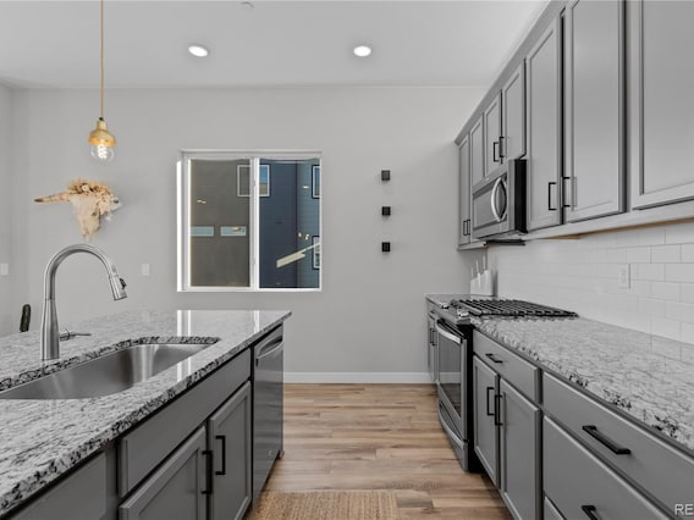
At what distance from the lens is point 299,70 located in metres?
4.00

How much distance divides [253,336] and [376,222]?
2588 millimetres

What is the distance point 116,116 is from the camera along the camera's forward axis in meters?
4.46

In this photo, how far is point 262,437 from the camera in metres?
2.18

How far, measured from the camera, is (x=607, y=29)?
1599 mm

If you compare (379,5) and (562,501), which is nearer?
(562,501)

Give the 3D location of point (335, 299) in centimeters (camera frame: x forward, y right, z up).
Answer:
(435, -11, -39)

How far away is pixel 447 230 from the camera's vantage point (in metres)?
4.29

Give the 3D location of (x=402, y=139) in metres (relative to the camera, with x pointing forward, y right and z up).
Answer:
(4.31, 0.55, 1.18)

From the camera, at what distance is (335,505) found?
2187 millimetres

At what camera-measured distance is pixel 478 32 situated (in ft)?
10.9

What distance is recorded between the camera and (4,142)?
443 cm

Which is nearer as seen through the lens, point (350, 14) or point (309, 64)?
point (350, 14)

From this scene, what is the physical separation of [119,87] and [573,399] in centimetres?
478

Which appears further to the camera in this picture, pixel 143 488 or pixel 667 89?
pixel 667 89

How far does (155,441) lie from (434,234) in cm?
353

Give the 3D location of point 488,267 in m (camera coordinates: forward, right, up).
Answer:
(4.11, 1.34, -0.08)

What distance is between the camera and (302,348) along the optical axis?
4355mm

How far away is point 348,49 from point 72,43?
225 centimetres

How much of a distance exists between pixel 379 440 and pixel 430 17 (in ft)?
9.80

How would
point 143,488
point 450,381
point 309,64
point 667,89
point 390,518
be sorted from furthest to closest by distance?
point 309,64
point 450,381
point 390,518
point 667,89
point 143,488

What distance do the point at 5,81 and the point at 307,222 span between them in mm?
3180

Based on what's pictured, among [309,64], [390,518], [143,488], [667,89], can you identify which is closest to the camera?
[143,488]
